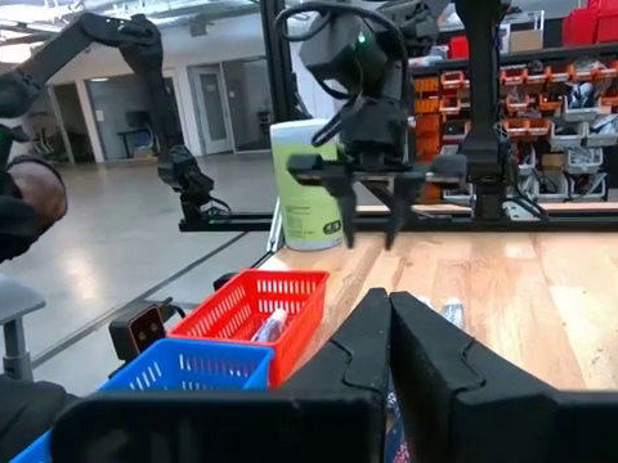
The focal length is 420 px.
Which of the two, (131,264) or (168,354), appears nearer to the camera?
(168,354)

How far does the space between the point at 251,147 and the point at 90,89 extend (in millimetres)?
1853

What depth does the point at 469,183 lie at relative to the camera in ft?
2.319

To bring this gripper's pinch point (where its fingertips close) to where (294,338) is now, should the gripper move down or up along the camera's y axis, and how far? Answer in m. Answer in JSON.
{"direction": "down", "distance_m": 0.079}

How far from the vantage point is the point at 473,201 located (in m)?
0.721

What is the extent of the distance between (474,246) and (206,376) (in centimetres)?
46.1

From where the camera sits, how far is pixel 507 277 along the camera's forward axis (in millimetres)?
527

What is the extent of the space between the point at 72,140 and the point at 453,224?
5.217 meters

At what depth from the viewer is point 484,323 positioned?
0.432m

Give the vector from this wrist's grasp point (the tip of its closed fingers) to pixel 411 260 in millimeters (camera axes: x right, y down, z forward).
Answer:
(136, 25, 514)

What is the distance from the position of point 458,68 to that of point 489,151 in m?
1.807

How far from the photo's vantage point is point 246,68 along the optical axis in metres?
4.753

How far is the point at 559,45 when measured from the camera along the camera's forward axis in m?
2.114

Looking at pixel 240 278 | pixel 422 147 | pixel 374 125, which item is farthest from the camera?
pixel 422 147

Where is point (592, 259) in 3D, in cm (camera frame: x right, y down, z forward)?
(39.8, 3.9, 54.9)

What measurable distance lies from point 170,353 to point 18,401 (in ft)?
1.632

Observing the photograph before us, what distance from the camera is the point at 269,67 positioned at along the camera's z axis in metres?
0.730

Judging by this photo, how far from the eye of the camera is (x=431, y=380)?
0.063 meters

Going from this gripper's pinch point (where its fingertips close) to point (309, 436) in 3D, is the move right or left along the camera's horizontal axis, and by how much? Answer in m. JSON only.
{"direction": "left", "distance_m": 0.020}

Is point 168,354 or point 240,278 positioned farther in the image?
point 240,278

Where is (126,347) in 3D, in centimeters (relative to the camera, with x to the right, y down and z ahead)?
(-18.0, 11.6, 42.9)

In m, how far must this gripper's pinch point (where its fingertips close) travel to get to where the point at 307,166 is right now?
0.326

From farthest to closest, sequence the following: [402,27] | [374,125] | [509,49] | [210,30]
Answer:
[210,30], [509,49], [402,27], [374,125]

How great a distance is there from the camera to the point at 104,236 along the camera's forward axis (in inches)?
148.61

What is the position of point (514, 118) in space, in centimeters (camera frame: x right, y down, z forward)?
(110.2, -60.4, 214.4)

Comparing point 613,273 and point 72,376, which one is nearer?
point 613,273

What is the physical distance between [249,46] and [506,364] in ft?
16.945
